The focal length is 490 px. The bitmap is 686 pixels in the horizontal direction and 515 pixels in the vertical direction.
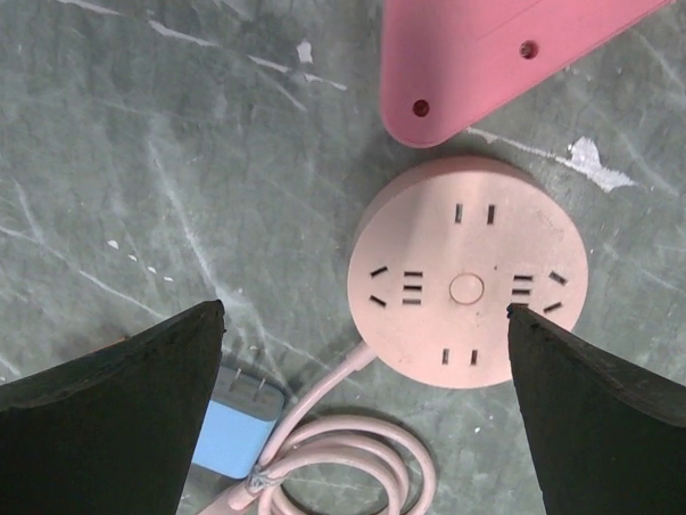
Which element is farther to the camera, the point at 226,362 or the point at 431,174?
the point at 226,362

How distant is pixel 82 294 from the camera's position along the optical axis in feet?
0.840

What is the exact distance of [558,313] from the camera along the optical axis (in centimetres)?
20.2

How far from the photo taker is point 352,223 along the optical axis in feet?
0.746

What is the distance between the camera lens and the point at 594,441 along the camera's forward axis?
8.5 centimetres

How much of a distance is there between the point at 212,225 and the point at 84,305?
0.084 m

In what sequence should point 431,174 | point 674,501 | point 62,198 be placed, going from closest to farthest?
point 674,501 < point 431,174 < point 62,198

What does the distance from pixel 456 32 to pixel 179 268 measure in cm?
16.5

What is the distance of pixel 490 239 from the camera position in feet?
0.633

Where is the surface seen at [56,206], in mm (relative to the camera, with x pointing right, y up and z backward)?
(-133, 24, -239)

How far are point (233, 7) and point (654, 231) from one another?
20.6cm

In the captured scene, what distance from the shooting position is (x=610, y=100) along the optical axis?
19.5 cm

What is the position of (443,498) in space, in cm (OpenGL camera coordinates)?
(6.0, -14.3, -28.7)

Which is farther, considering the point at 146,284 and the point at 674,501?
the point at 146,284

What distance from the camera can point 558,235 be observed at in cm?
18.9

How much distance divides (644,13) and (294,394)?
0.230m

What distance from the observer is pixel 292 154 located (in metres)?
0.218
